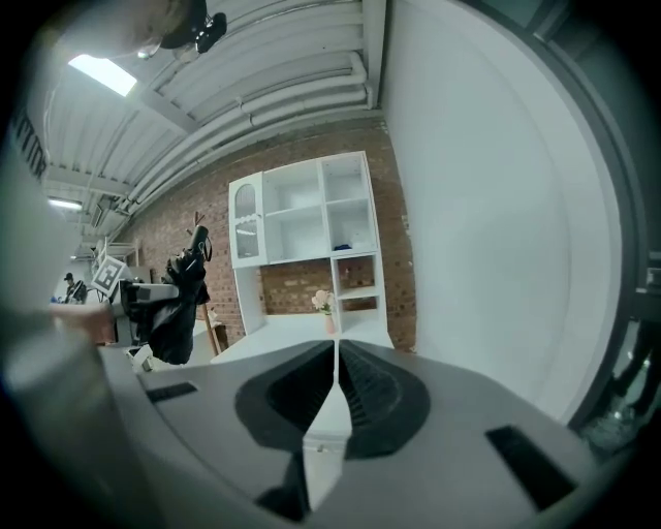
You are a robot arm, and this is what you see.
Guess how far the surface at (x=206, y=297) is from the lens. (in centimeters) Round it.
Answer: 26 centimeters.
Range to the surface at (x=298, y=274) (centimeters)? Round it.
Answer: 127 centimeters.
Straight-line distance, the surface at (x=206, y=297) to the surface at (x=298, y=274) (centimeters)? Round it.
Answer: 101 centimeters.
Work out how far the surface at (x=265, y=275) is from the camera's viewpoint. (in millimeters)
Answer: 1297 millimeters.
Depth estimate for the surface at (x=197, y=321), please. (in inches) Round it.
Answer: 54 inches.
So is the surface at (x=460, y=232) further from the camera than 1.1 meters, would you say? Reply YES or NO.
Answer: NO.
